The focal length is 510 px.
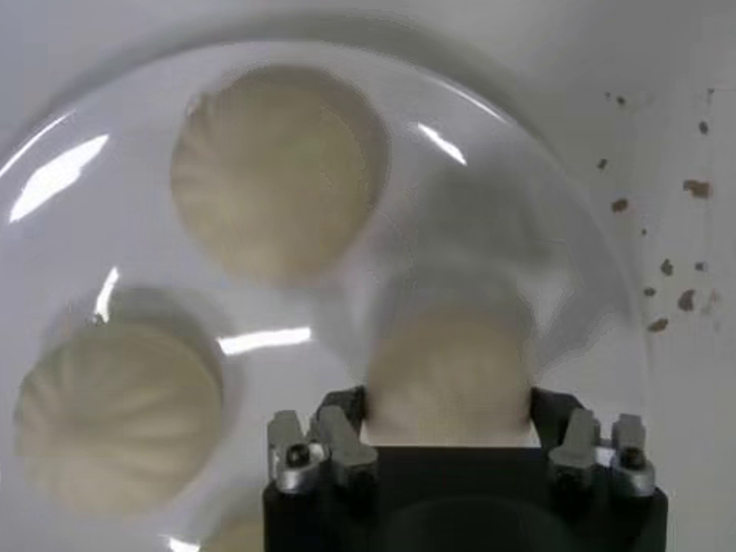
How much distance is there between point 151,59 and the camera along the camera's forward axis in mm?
240

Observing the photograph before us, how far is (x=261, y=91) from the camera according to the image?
0.733ft

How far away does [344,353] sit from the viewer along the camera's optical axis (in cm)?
24.9

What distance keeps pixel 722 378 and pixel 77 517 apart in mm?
334

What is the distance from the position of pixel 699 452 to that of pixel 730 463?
0.76 inches

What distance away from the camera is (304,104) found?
0.731 feet

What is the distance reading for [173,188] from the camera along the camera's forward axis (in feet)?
0.768

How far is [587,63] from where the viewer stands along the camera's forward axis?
23.3 cm

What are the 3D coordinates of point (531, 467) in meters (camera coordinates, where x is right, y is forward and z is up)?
(0.051, 0.153, -0.060)

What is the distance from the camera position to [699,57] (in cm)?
23.1

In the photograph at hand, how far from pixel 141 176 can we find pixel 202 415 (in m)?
0.113

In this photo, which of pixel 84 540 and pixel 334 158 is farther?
pixel 84 540

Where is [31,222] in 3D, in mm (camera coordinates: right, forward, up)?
(-152, 246, 24)

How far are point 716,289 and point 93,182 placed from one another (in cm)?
30.6

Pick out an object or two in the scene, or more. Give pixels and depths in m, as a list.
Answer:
- plate (33, 195): 0.245 m

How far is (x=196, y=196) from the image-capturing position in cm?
22.6
